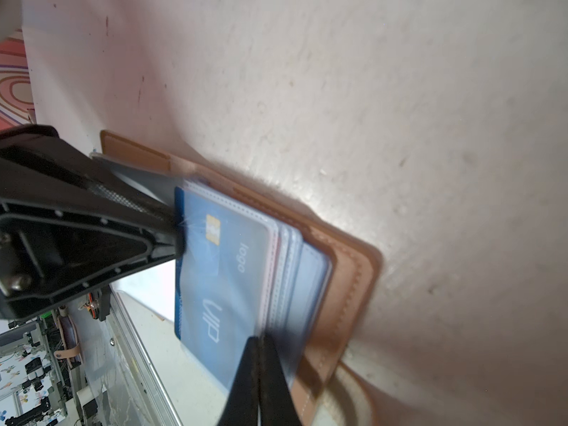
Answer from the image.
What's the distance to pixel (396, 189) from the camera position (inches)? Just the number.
2.5
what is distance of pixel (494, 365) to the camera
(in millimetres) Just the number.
60
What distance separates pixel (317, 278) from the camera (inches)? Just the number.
3.0
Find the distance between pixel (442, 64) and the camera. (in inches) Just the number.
2.1
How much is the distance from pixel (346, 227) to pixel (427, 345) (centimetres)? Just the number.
3.6
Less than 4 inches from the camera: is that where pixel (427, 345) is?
Yes
